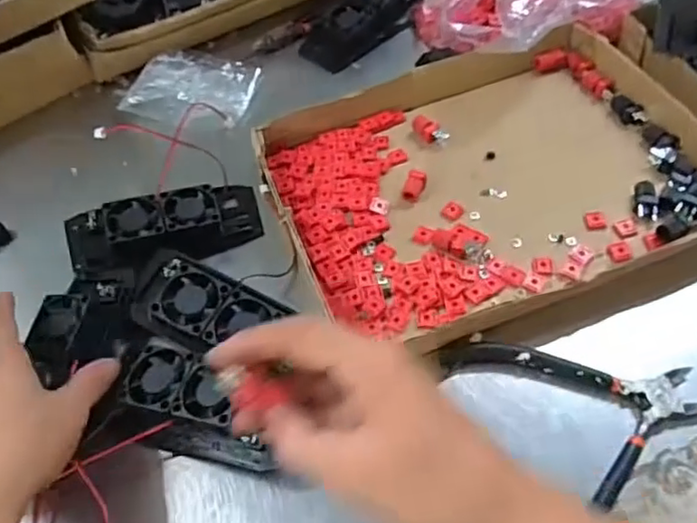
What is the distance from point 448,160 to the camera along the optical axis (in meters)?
0.500

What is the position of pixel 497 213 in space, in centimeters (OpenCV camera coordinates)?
(11.1, -3.6, 45.8)

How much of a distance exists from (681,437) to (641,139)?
0.242 meters

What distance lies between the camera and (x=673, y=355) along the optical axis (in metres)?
0.394

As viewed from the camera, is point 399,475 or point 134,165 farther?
point 134,165

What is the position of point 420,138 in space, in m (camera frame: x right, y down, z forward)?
(0.060, -0.103, 0.511)

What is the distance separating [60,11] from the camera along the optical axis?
537 mm

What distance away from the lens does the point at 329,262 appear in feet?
1.431

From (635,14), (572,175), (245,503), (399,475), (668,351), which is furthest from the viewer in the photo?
(635,14)

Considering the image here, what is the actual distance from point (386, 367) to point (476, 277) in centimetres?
18.4

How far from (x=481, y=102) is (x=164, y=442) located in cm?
36.9

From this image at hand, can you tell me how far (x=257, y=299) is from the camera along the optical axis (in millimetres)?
403

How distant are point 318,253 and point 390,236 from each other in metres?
0.057

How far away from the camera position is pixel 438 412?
248 mm

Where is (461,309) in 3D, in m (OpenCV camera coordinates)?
(0.075, 0.032, 0.409)

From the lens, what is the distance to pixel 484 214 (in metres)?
0.458

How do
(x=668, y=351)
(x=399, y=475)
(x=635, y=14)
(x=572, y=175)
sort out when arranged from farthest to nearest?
(x=635, y=14)
(x=572, y=175)
(x=668, y=351)
(x=399, y=475)

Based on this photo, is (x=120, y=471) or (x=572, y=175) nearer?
(x=120, y=471)

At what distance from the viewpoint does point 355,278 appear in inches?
16.91

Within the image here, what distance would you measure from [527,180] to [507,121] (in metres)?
0.068

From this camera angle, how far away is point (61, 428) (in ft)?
1.032

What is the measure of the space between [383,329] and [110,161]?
0.297m

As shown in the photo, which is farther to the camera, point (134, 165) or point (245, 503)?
point (134, 165)
